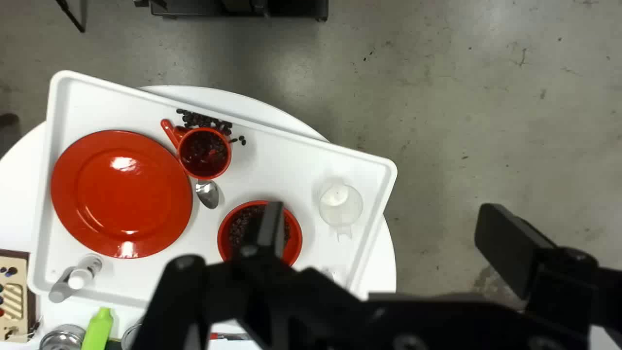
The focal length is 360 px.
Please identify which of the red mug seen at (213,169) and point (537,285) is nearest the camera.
Point (537,285)
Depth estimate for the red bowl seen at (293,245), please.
70.6 centimetres
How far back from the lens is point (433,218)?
160.2 centimetres
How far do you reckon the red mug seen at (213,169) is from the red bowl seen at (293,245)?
21.7 centimetres
